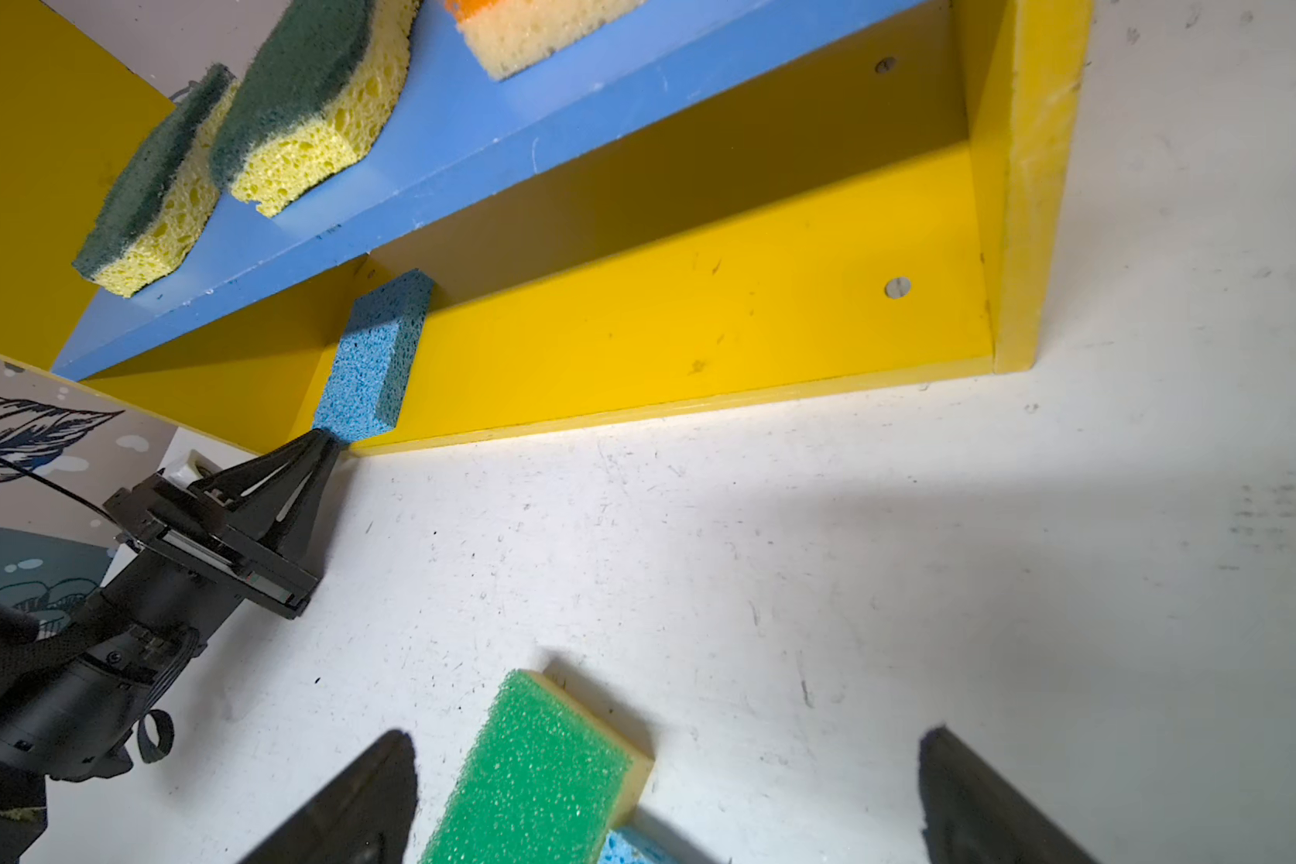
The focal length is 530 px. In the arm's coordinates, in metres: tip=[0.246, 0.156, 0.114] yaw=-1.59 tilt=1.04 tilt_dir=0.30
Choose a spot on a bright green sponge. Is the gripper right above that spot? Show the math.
Bright green sponge: at (521, 804)
Going straight down, the gripper lands at: (809, 750)
Gap right in the image ≈ -0.108 m
Gap up in the image ≈ -0.016 m
Image right, in the arm's axes = (cos(yaw), sin(yaw)) = (cos(-1.59), sin(-1.59)) = (-0.019, -1.000)
Image up, in the arm's axes = (-sin(yaw), cos(yaw)) = (1.000, -0.019)
Move = gap right · image right + gap up · image up = -0.108 · (-0.019, -1.000) + (-0.016) · (1.000, -0.019) = (-0.014, 0.108) m
New position = tip + move = (0.246, 0.156) + (-0.014, 0.108) = (0.232, 0.264) m
Length of the move = √((-0.014)² + 0.108²) = 0.109 m
Lined up (within 0.02 m)? 0.109 ≥ 0.02, so no
